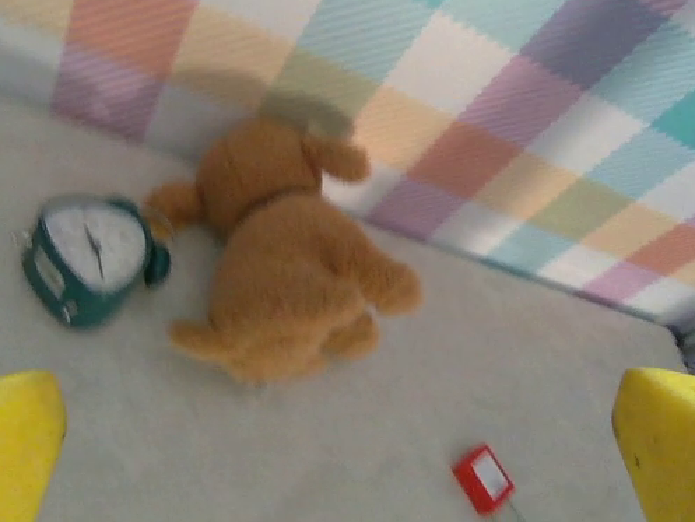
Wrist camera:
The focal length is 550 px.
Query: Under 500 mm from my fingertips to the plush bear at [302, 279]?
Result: Yes
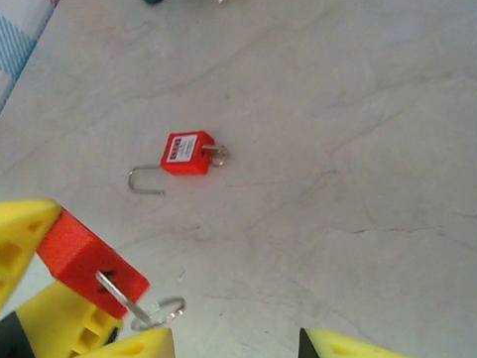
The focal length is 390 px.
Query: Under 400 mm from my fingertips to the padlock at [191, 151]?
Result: Yes
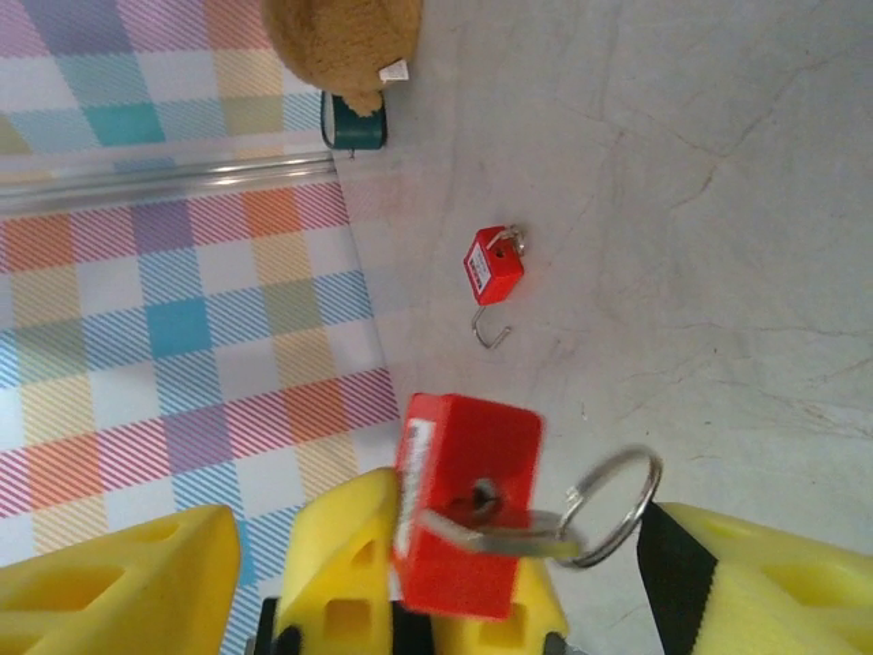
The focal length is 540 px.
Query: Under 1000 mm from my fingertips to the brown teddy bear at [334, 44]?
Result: Yes
